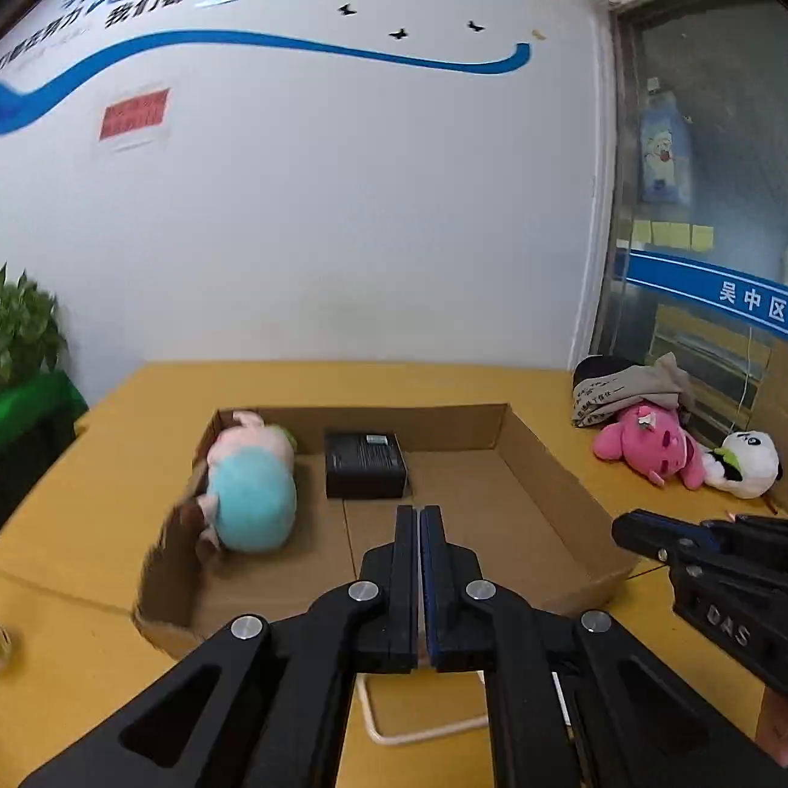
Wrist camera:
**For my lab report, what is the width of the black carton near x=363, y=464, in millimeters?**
100 mm

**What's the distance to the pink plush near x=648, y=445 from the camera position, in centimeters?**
54.5 cm

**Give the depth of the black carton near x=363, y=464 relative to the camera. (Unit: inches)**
18.0 in

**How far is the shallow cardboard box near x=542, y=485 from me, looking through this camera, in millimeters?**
475 mm

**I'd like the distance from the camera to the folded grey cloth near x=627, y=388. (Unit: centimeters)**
67.6 cm

